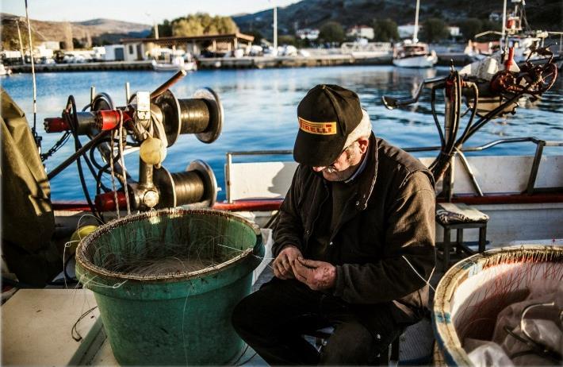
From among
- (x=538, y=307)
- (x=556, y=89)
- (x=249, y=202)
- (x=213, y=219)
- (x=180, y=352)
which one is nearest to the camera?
(x=538, y=307)

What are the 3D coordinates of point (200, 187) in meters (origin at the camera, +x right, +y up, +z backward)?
(-0.70, -0.04, -3.83)

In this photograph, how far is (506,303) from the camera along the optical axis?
1856 mm

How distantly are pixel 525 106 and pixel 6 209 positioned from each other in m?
21.5

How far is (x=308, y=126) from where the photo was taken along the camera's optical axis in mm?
1770

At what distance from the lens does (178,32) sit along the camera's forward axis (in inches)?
2950

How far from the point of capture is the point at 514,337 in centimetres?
159

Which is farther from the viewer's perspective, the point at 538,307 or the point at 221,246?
the point at 221,246

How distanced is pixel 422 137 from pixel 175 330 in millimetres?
13203

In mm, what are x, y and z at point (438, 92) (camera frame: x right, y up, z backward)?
(9725, 5638, -27484)

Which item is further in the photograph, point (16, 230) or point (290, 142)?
point (290, 142)

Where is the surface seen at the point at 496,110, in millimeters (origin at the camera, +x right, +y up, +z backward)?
(1737, 592, -3570)

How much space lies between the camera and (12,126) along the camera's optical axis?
9.34 feet

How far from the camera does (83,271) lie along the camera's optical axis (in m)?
1.94

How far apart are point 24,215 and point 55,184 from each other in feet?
25.5

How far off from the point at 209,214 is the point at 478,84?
2.64 metres

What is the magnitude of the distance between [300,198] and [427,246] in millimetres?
670

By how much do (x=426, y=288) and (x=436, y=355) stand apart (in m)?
0.38

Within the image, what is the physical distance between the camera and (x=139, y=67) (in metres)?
61.3

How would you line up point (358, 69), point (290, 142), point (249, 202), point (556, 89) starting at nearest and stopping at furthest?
point (249, 202)
point (290, 142)
point (556, 89)
point (358, 69)

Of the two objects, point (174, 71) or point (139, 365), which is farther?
point (174, 71)

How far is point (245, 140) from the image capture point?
45.2 ft

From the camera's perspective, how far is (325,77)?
134ft
